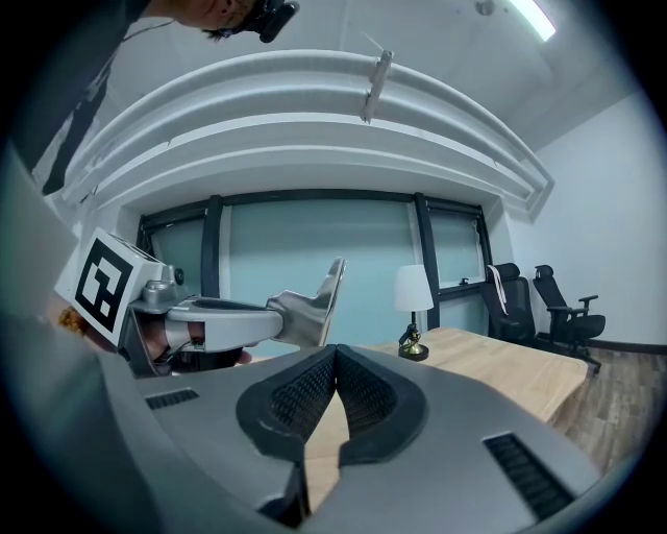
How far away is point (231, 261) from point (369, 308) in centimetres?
111.1

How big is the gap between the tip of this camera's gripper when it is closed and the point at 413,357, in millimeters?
634

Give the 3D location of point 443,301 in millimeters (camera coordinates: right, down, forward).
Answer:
(1004, 320, 1268)

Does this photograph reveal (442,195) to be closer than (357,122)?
No

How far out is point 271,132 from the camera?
2.583 ft

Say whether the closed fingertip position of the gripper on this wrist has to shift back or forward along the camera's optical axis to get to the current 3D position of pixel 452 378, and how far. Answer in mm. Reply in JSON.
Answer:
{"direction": "back", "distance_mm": 47}

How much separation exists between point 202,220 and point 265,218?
54.7 cm

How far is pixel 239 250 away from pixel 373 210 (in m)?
1.122

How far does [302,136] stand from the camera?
845mm

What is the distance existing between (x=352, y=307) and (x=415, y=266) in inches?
26.99

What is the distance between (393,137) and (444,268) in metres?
1.182

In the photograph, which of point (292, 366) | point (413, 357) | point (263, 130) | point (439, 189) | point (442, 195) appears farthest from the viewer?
point (442, 195)

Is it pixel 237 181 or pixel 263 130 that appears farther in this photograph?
pixel 237 181

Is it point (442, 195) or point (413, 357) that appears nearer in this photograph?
point (413, 357)

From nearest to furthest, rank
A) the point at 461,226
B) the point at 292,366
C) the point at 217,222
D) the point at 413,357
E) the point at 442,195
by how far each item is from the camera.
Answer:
the point at 292,366 < the point at 413,357 < the point at 217,222 < the point at 442,195 < the point at 461,226

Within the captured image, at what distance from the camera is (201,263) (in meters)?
0.956

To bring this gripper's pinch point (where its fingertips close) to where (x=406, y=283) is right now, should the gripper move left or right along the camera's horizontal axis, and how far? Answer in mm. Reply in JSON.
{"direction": "right", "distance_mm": 286}

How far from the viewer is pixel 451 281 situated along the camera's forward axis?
1.300 m

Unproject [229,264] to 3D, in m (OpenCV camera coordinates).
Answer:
(-0.792, -0.021, 1.068)

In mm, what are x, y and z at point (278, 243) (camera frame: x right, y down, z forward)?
(-413, -176, 1129)

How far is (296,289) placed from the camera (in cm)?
111.6

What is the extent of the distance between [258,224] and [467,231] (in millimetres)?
2044

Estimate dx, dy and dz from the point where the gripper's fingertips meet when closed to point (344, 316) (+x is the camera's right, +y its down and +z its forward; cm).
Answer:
(8.2, 31.5, 103.7)

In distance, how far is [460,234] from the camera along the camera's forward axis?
137.0 cm

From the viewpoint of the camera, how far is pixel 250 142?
0.811 metres

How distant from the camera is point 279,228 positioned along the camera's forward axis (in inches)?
44.88

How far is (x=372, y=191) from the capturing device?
1.225 m
